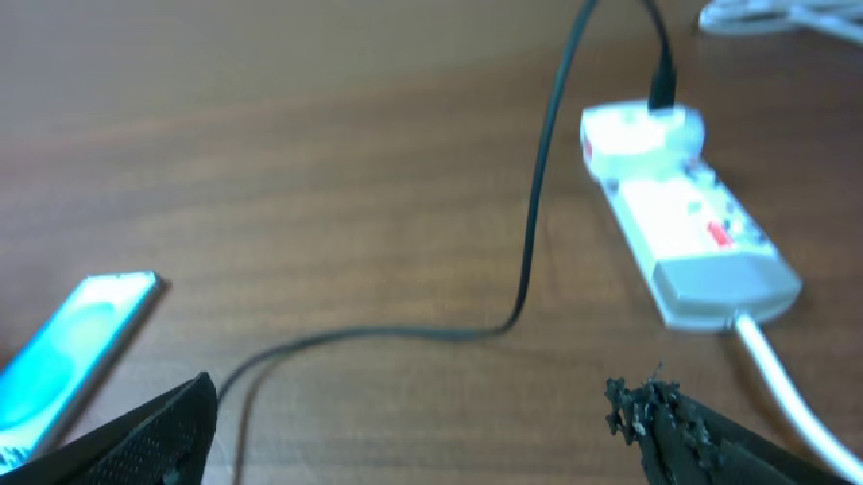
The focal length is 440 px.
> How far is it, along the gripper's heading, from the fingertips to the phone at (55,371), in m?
Still 0.13 m.
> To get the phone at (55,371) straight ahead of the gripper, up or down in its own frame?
Move down.
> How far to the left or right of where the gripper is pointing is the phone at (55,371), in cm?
23 cm to the left, approximately.
